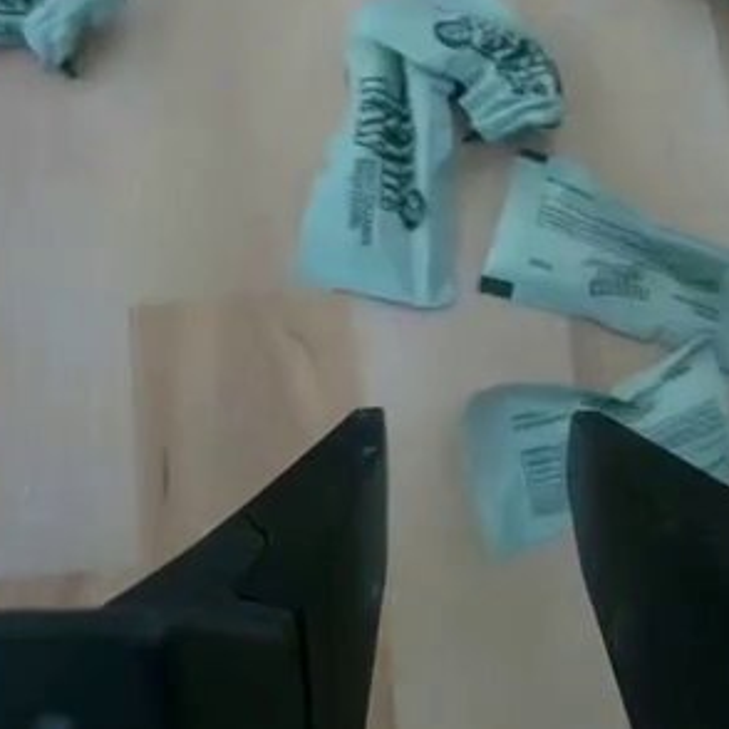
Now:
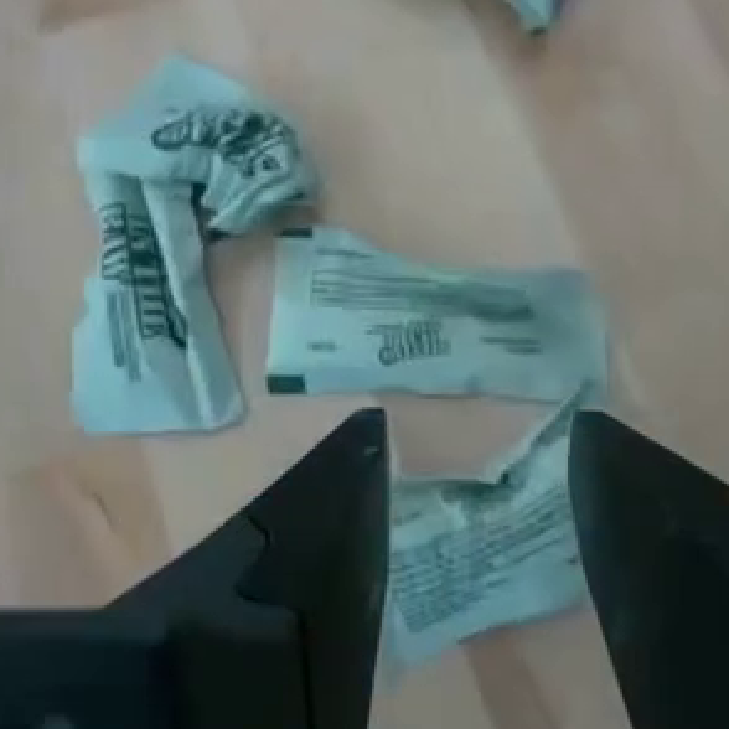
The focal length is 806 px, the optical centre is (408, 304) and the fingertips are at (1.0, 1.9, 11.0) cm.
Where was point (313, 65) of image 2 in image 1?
[569, 9]
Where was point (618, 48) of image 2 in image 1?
out of view
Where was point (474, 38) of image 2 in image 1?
[712, 32]
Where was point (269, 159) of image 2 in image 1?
[539, 85]
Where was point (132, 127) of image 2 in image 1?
[410, 12]
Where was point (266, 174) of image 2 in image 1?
[535, 97]
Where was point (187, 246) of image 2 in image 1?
[439, 138]
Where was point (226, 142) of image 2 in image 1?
[502, 56]
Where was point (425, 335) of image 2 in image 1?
[632, 280]
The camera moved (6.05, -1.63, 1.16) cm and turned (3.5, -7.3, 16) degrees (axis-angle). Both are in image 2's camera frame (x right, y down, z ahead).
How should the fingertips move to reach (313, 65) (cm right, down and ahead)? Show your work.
Same point in image 1: (569, 9)
Lens distortion: small
Without the rotation = (569, 9) rotated by (-3.5, 7.3, -16) degrees = (590, 9)
Parallax in x = 590 - 313 = 277 px
Pixels from centre = 590 - 408 = 182 px
Depth = (focal length · move right - pixels from centre · move ahead) / parallax = (806 · 6.05 - 182 · 1.16) / 277 = (4876.3 - 211.12) / 277 = 4665.18 / 277 = 16.8 cm
Right of the camera = (x - centre x) · depth / focal length = (313 - 408) · 16.8 / 806 = -2.0 cm
Down from the camera = (y - centre y) · depth / focal length = (65 - 304) · 16.8 / 806 = -5.0 cm
From the fingertips = (right, down, depth) - fingertips = (-2.0, -5.0, 16.8) - (1.0, 1.9, 11.0) = (-3.0, -6.9, 5.8) cm
If I closed now, would that point be between the fingertips? no
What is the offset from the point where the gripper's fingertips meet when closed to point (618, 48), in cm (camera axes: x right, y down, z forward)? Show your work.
Same point in image 1: out of view, so can't triangulate
Depth ≈ 16.5 cm
Right of the camera = (x - centre x) · depth / focal length = (618 - 408) · 16.5 / 806 = 4.3 cm
Down from the camera = (y - centre y) · depth / focal length = (48 - 304) · 16.5 / 806 = -5.2 cm
From the fingertips = (right, down, depth) - fingertips = (4.3, -5.2, 16.5) - (1.0, 1.9, 11.0) = (3.3, -7.1, 5.5) cm
If I closed now, would that point be between the fingertips? no
